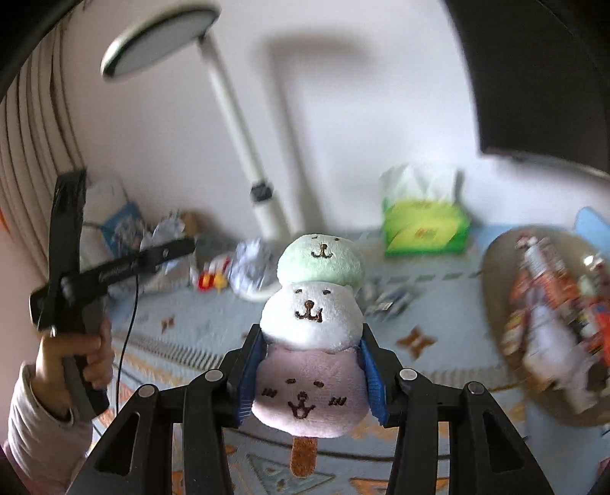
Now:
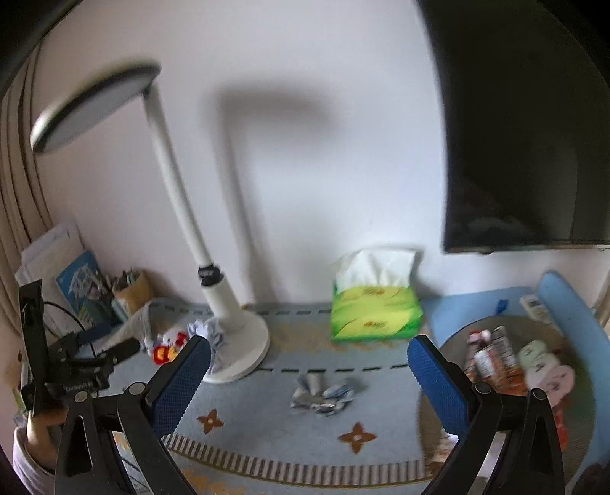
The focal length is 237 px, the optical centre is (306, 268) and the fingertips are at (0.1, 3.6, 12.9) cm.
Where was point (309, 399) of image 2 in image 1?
[364, 302]
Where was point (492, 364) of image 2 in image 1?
[544, 259]
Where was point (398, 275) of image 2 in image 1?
[443, 191]
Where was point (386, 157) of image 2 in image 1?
[420, 85]
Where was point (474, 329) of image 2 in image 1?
[521, 233]
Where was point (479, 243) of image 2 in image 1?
[511, 147]
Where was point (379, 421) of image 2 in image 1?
[438, 325]
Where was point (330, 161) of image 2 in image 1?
[371, 91]
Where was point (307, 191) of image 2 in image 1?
[352, 118]
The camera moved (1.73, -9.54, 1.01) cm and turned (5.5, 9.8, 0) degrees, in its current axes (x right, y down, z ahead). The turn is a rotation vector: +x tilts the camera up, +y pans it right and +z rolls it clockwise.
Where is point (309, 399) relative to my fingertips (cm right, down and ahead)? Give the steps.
In image 1: (364, 302)
Lens distortion: too large to triangulate
Depth by eye ≈ 26.1 cm
Right of the camera ≈ 0.4 cm
Down from the camera ≈ 16.2 cm
Offset = (right, down, depth) − fingertips = (0.4, 16.2, 26.1) − (0.1, 3.6, 12.9) = (0.3, 12.6, 13.2) cm
Between the fingers? no
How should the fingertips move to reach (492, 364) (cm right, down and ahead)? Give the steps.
In image 1: (544, 259)
Lens distortion: too large to triangulate
Depth by eye ≈ 18.1 cm
Right of the camera ≈ 20.2 cm
Down from the camera ≈ 10.5 cm
Offset = (right, down, depth) − fingertips = (20.2, 10.5, 18.1) − (0.1, 3.6, 12.9) = (20.1, 6.9, 5.2) cm
Between the fingers? no
